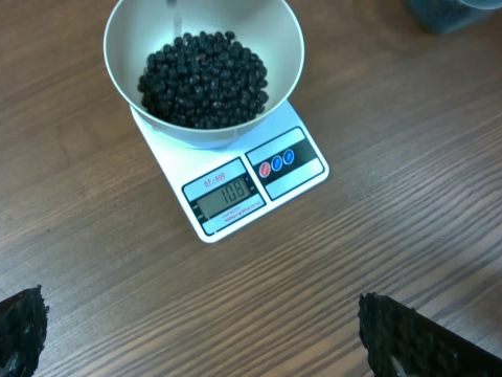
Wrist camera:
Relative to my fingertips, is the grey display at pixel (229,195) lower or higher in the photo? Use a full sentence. In the photo, the grey display at pixel (229,195) appears higher than the fingertips.
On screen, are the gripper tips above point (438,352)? Yes.
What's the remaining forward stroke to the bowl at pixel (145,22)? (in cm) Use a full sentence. The fingertips would draw level with the bowl at pixel (145,22) after a forward move of 28.5 centimeters.
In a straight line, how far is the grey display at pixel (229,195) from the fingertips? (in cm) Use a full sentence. The distance from the fingertips to the grey display at pixel (229,195) is 24.0 centimeters.
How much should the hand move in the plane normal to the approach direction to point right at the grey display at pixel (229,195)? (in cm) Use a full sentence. The sideways and vertical offset from the gripper's axis to the grey display at pixel (229,195) is 1.7 centimeters to the right and 7.9 centimeters down.
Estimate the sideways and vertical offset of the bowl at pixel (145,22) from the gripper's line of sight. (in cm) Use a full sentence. Relative to where the gripper currently aims, the bowl at pixel (145,22) lies 6.2 centimeters to the left and 7.3 centimeters up.
